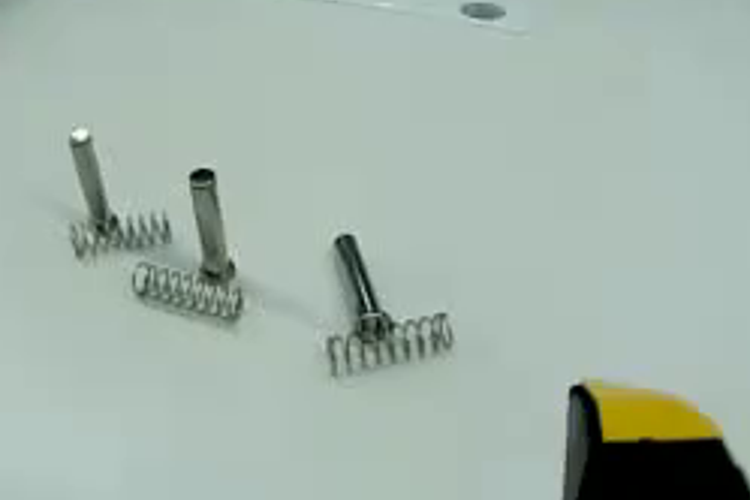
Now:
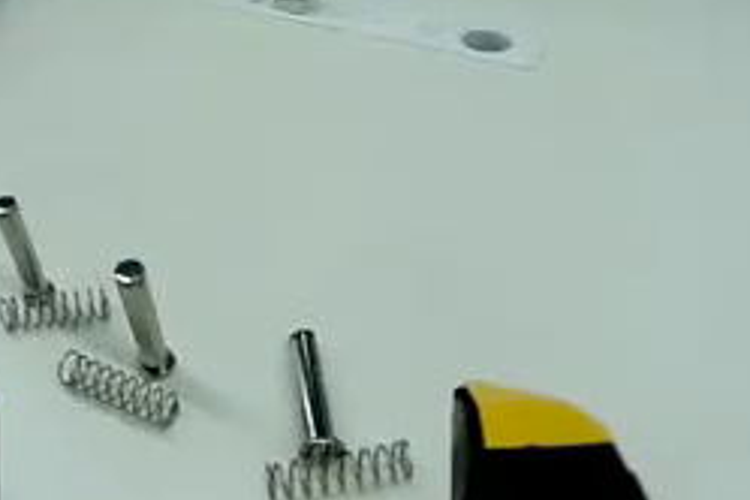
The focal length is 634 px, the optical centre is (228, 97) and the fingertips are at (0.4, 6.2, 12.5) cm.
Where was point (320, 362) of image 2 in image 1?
[363, 260]
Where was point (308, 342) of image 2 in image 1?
[350, 245]
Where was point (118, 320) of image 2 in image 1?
[183, 235]
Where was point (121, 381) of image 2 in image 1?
[190, 284]
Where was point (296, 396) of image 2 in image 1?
[345, 288]
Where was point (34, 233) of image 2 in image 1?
[100, 169]
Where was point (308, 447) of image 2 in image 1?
[362, 321]
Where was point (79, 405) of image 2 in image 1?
[152, 310]
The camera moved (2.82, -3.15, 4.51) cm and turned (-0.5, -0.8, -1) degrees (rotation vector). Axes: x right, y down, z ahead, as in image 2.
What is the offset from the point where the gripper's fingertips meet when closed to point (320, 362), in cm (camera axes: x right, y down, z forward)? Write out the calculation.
In image 1: (363, 260)
Lens distortion: too large to triangulate
Depth by eye ≈ 23.3 cm
Right of the camera ≈ 3.7 cm
Down from the camera ≈ 10.5 cm
From the fingertips = (right, down, depth) - fingertips = (3.7, 10.5, 23.3) - (0.4, 6.2, 12.5) = (3.3, 4.3, 10.8) cm
If I closed now, would that point be between the fingertips? no
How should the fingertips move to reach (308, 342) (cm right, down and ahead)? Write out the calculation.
In image 1: (350, 245)
Lens distortion: too large to triangulate
Depth by eye ≈ 24.0 cm
Right of the camera ≈ 3.2 cm
Down from the camera ≈ 9.9 cm
From the fingertips = (right, down, depth) - fingertips = (3.2, 9.9, 24.0) - (0.4, 6.2, 12.5) = (2.8, 3.7, 11.5) cm
If I closed now, would that point be between the fingertips? no
